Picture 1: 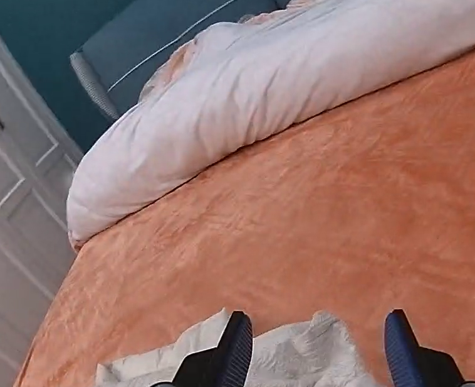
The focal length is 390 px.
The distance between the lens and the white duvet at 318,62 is 0.74 m.
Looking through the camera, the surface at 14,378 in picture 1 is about 1.22 m away.
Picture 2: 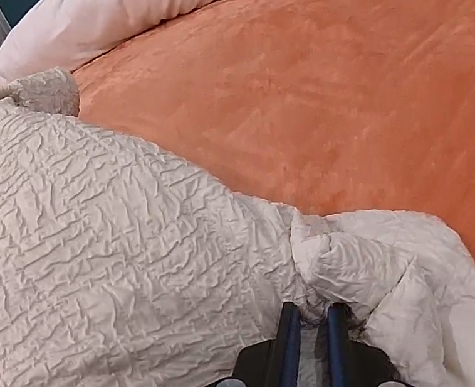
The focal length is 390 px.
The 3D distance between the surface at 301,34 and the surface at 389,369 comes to 0.39 m.
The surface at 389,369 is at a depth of 0.08 m.
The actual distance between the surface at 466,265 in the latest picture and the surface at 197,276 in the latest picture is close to 0.09 m.
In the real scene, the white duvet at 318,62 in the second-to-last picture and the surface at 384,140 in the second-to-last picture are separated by 0.26 m, point to point.
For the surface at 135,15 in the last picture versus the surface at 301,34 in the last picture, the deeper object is the surface at 135,15 in the last picture.
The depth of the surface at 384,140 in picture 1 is 0.56 m.
